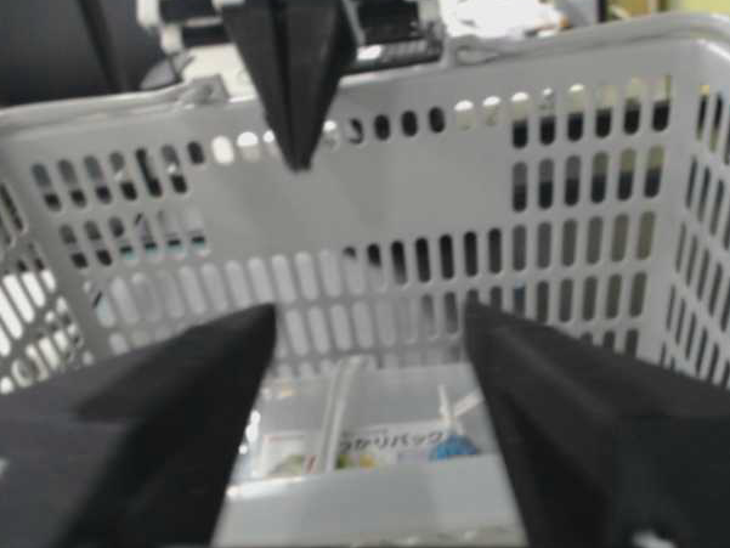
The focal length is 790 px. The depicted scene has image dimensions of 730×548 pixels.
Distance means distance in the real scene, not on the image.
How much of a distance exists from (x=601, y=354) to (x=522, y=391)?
0.013 m

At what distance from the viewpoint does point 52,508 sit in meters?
0.078

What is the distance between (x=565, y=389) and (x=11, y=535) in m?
0.065

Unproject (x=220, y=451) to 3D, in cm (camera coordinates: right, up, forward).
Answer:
(-2.3, -2.9, 12.6)

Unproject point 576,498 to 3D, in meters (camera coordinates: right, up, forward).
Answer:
(0.031, -0.034, 0.117)

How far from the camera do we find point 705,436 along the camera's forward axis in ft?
0.268

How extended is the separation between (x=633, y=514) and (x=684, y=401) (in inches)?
0.71

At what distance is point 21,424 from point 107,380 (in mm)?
16

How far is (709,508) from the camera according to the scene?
78 mm

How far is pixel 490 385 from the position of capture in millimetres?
137

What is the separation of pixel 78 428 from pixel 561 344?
6.9 cm

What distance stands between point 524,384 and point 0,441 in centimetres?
7.0

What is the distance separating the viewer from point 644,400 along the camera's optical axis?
0.092m

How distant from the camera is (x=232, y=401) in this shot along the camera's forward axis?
0.422 ft

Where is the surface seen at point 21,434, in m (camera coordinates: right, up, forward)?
(-0.036, -0.017, 0.082)

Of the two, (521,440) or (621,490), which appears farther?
(521,440)

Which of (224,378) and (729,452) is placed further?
(224,378)

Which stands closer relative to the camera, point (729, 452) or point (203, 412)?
point (729, 452)

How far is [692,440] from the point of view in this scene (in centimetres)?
8.1

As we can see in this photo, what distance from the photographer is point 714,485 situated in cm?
7.8

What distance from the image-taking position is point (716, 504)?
0.255 ft
